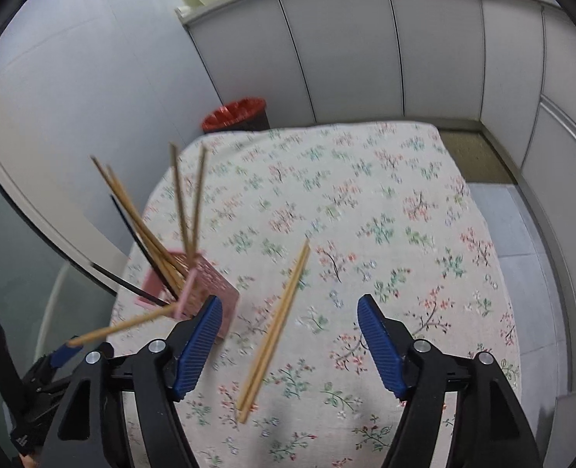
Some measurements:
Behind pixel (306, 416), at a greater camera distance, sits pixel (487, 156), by 52 cm.
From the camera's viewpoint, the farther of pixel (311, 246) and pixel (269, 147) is pixel (269, 147).
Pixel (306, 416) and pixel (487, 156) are 110 cm apart.
